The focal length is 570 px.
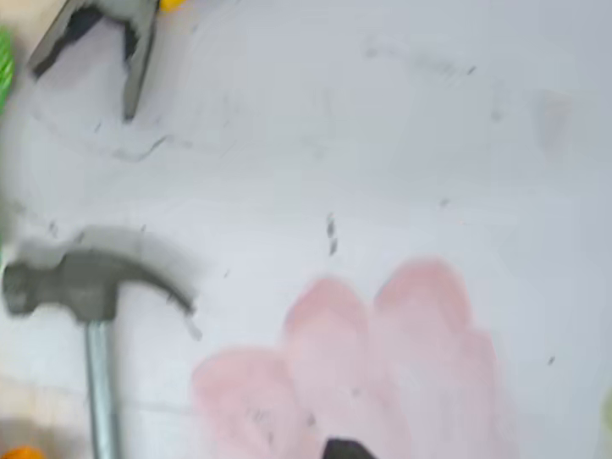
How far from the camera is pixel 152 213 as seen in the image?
0.202 metres

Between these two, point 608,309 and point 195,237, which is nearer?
point 195,237

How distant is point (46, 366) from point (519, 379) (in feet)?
0.534

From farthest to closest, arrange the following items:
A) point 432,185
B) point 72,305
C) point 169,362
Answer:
point 432,185 → point 169,362 → point 72,305

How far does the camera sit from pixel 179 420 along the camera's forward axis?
0.673ft

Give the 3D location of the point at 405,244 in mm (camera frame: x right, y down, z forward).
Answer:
(31, 4, 227)

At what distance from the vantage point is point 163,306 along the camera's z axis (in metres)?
0.203

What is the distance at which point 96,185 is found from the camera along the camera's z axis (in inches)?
7.73

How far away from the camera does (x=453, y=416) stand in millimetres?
231

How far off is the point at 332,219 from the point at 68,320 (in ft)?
0.329

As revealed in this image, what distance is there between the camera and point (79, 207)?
19.5cm

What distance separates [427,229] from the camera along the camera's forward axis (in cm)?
22.9

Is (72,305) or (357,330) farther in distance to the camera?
(357,330)

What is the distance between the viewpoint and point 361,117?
0.223 m

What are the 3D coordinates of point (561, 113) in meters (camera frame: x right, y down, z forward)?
(0.084, -0.040, 0.243)

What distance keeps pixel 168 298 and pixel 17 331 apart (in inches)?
2.19

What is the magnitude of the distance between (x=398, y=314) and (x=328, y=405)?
0.038 metres

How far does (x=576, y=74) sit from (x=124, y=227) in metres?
0.170

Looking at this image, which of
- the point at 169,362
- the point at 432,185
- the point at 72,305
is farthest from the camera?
the point at 432,185

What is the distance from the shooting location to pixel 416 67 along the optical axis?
22.9 centimetres

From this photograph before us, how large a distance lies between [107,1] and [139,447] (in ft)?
0.480

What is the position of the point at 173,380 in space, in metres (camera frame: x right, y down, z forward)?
(-0.047, 0.050, 0.204)
